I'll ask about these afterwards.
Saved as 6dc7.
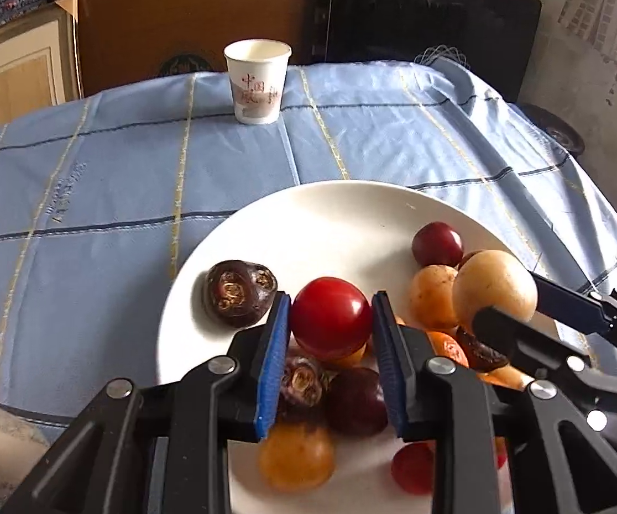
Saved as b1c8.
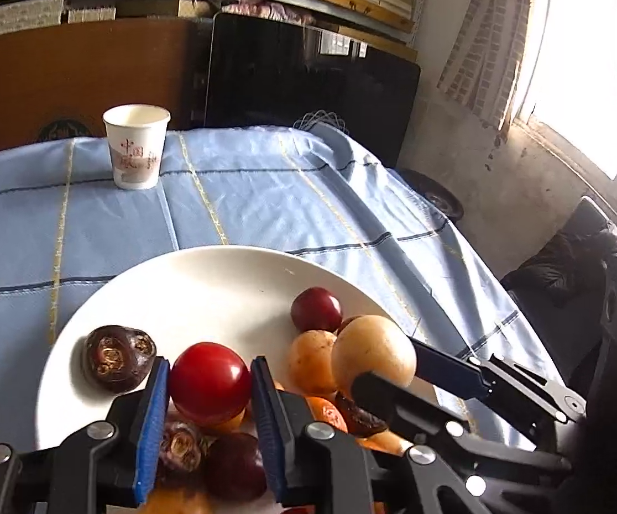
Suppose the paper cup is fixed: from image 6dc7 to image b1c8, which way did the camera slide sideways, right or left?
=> Right
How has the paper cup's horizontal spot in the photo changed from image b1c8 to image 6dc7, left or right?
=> Right
